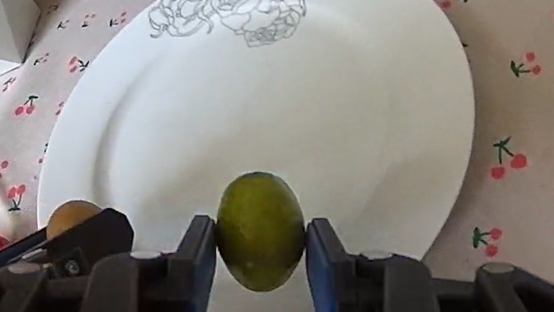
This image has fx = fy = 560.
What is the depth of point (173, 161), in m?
0.252
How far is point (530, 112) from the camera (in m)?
0.197
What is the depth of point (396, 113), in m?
0.214
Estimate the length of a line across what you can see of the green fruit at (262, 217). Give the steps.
Physical size ≈ 3.2 cm
Edge pixels: (251, 290), (269, 173)
Size in the image = √((269 - 251)² + (290 - 173)²) = 118 px
